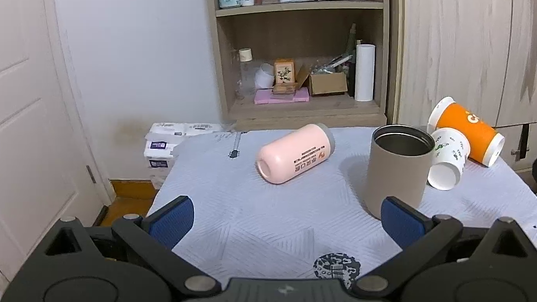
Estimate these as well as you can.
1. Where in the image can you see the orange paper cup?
(466, 130)
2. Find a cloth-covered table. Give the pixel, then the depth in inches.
(264, 225), 13.8 in
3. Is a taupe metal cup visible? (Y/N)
Y
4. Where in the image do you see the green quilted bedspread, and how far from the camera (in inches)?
I can't answer that: there isn't a green quilted bedspread in the photo.
